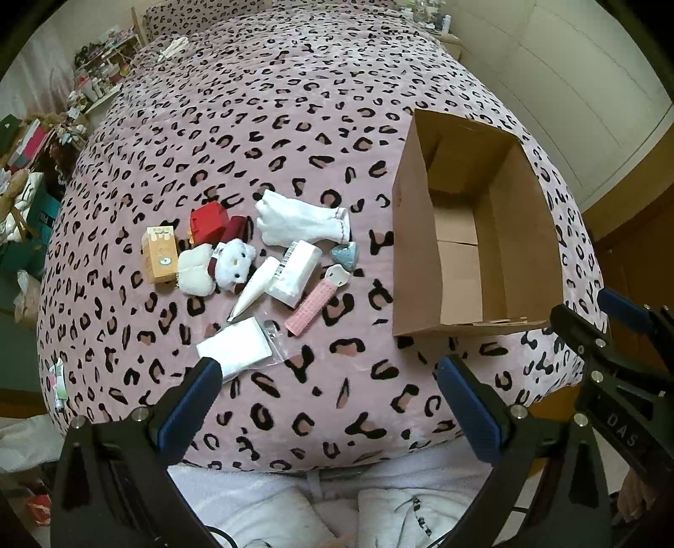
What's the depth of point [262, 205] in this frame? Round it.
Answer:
Approx. 32cm
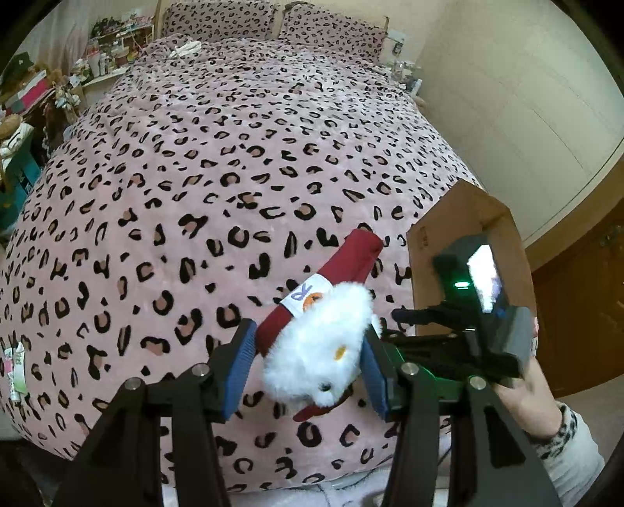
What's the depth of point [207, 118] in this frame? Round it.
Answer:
Approx. 47cm
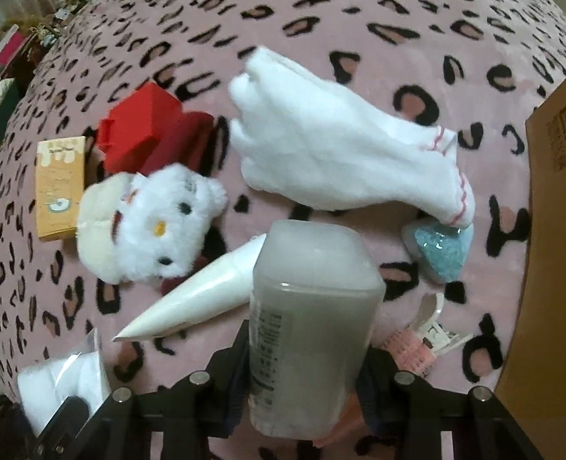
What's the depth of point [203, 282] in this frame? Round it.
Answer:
Approx. 13cm
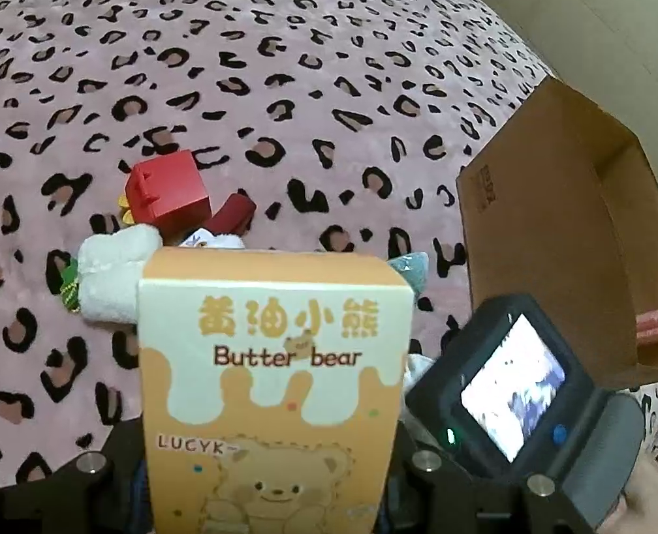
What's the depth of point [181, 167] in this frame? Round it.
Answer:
Approx. 28cm
